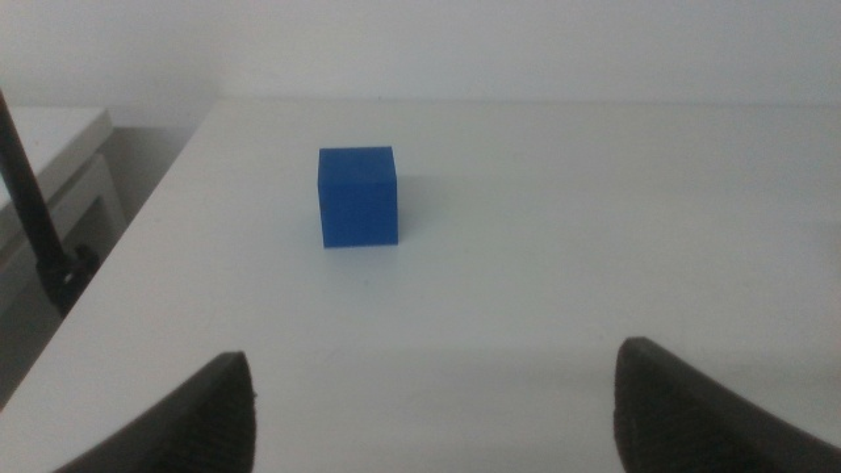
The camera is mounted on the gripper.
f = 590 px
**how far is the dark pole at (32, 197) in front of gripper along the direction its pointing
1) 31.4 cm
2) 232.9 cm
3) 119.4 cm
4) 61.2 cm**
1

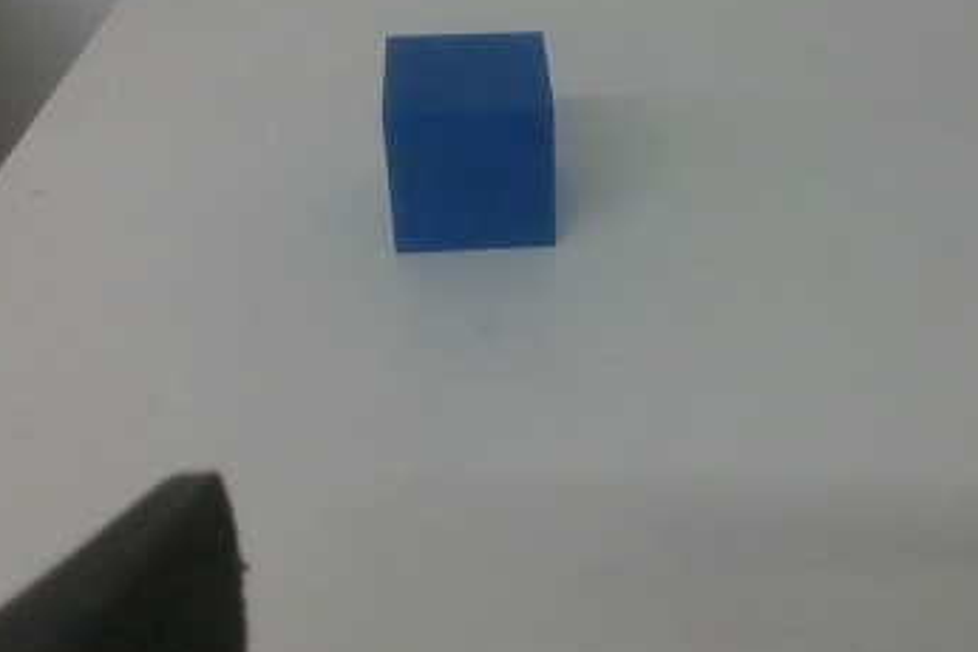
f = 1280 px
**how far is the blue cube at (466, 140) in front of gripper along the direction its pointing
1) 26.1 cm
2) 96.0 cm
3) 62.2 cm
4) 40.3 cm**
1

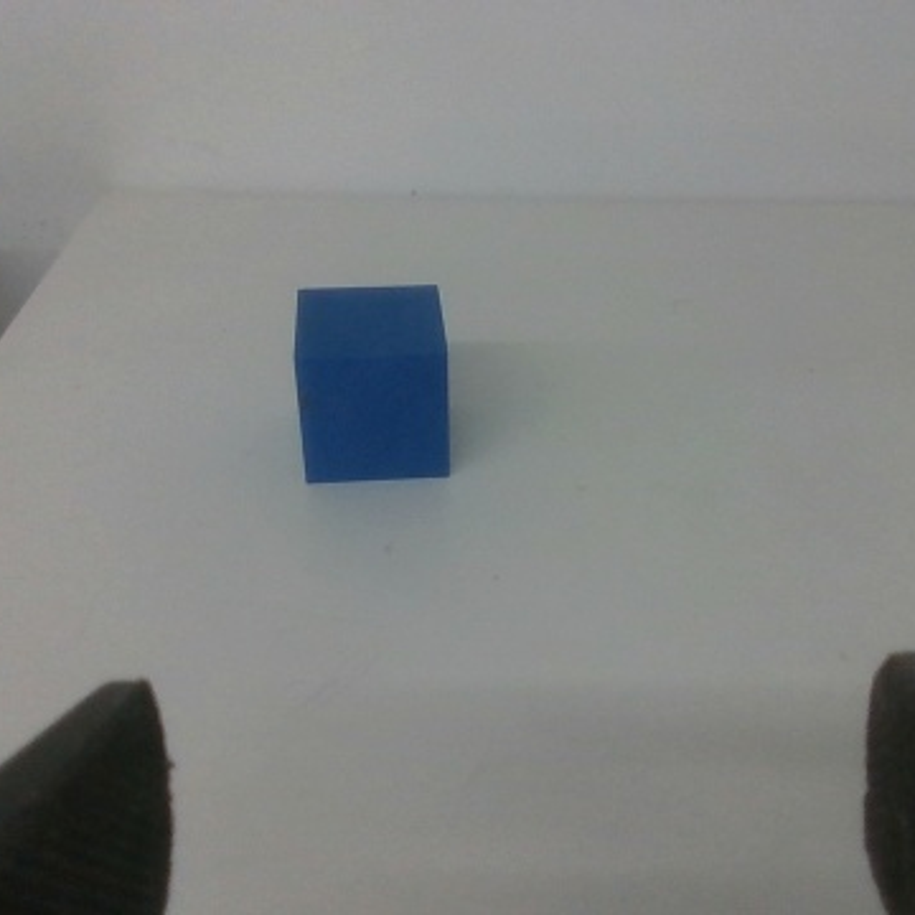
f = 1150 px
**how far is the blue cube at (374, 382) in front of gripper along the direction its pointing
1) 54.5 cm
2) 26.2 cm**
2

